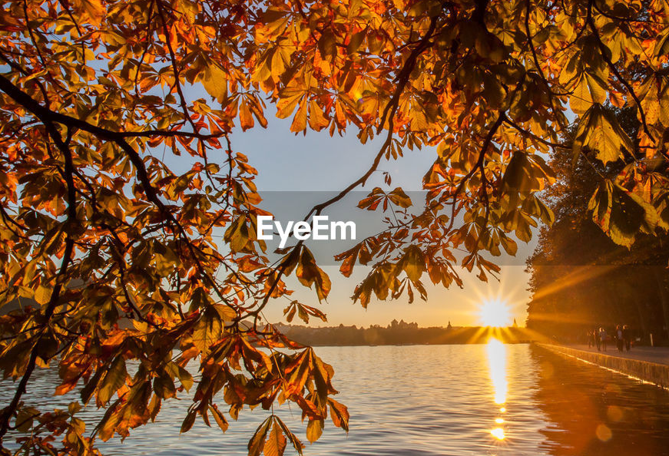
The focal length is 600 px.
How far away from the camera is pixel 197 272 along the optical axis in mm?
3700

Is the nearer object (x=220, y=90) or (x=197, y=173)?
(x=220, y=90)

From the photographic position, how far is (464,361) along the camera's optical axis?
66.8m

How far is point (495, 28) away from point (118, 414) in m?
2.93

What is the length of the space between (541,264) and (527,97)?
170ft

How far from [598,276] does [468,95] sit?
146 ft

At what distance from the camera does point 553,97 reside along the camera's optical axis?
9.50ft

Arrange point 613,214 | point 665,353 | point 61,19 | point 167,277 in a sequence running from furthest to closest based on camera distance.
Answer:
1. point 665,353
2. point 61,19
3. point 167,277
4. point 613,214

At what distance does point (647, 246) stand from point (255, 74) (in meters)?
26.4

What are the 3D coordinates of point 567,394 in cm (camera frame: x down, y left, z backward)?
(621, -874, -2197)

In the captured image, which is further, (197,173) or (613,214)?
(197,173)

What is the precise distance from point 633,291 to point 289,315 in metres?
48.7

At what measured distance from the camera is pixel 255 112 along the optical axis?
3.77 meters

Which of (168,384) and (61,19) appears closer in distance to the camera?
(168,384)

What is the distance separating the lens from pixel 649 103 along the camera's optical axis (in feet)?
7.79

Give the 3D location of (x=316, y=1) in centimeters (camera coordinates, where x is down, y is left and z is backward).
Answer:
(-134, 10, -357)

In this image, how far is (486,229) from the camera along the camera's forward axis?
3.26 meters

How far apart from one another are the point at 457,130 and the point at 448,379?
33.7 meters

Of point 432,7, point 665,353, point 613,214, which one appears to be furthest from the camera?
point 665,353

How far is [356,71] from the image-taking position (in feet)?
11.5

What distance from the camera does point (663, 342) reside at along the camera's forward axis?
162 feet

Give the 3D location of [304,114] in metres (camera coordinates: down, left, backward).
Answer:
(-0.61, 0.16, -3.26)

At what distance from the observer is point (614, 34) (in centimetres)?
285
